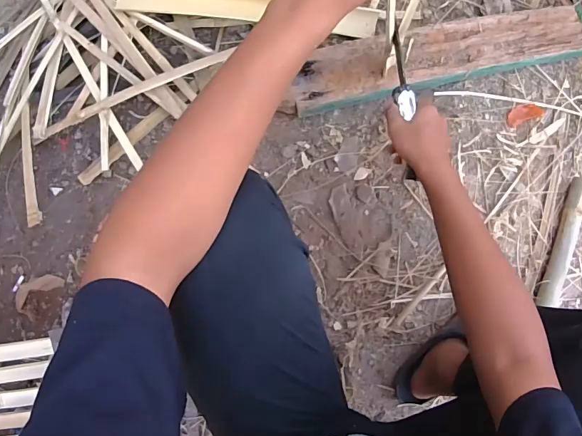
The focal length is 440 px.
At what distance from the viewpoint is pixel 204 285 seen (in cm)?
34.6

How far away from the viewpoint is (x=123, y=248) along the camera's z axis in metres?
0.281

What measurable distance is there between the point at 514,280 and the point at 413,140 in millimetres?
209

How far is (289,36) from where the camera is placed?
302 mm

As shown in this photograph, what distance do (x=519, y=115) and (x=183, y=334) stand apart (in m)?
0.756

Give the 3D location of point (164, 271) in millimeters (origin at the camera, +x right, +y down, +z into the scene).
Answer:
(-88, 38, 297)

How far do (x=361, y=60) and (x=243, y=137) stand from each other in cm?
52.7

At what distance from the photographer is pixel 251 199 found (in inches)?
13.78

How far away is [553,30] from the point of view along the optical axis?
727 millimetres

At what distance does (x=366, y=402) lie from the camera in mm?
731

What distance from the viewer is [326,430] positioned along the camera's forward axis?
42.9 centimetres

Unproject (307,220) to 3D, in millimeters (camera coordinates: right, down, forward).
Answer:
(30, 5, 786)

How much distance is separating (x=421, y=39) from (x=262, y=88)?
22.71 inches

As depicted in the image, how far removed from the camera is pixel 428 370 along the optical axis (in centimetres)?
66.1

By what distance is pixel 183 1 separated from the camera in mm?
774

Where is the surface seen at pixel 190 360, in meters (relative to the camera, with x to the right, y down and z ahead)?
(-0.093, 0.134, 0.389)
